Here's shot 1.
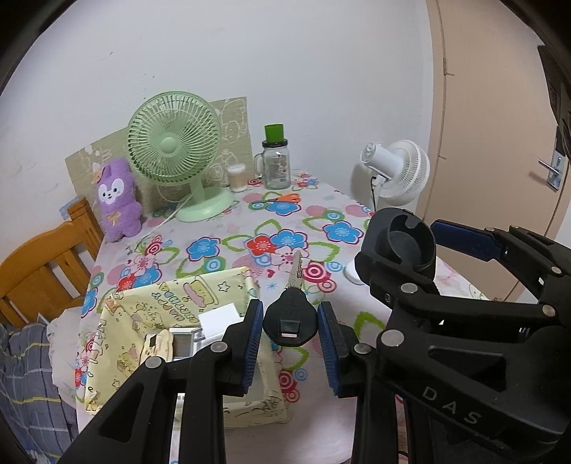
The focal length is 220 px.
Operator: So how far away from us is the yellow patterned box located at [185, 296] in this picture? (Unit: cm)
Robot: roughly 23.8 cm
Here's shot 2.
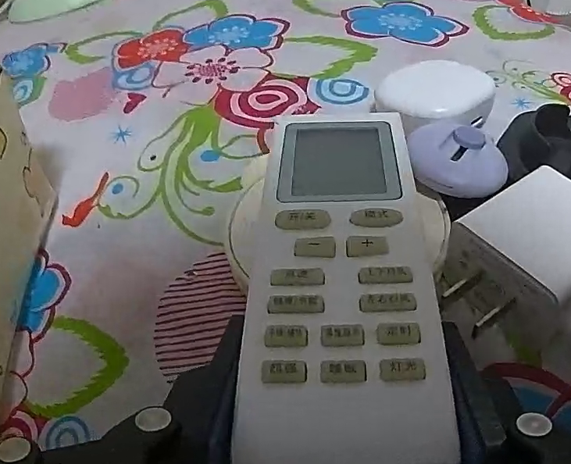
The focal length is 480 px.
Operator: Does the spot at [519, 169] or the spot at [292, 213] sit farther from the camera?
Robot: the spot at [519, 169]
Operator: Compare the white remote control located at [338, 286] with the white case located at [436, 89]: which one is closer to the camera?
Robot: the white remote control
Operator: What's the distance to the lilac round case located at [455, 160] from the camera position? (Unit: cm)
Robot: roughly 15.7 cm
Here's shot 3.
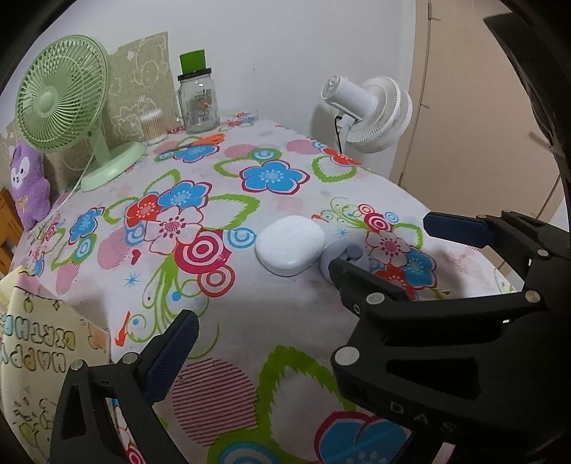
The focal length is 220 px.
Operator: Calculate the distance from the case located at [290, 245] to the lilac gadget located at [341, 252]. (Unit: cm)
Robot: roughly 4.0 cm
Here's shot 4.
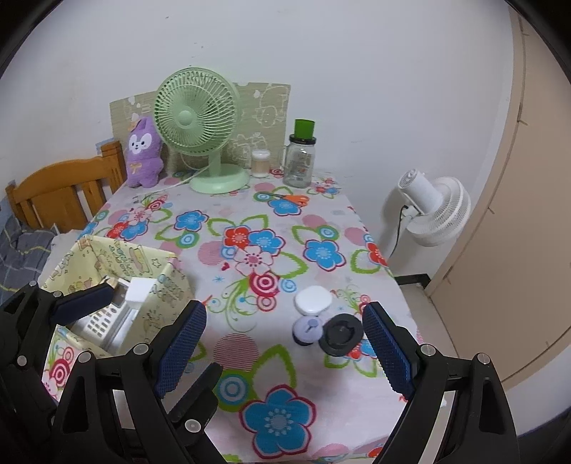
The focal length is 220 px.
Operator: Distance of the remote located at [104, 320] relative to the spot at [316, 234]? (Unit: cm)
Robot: roughly 41.8 cm
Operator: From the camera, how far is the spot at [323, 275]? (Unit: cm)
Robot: roughly 36.7 cm
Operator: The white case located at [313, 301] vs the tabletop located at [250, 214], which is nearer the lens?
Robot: the white case
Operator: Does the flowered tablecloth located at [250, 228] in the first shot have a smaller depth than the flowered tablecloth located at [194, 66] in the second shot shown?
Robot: nope
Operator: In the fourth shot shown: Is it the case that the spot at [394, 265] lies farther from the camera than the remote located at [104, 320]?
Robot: yep
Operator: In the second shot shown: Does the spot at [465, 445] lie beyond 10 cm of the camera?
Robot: nope
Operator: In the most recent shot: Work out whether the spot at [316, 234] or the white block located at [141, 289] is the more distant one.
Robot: the spot at [316, 234]
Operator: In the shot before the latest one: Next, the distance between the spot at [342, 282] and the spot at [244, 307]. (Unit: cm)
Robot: roughly 7.9 cm
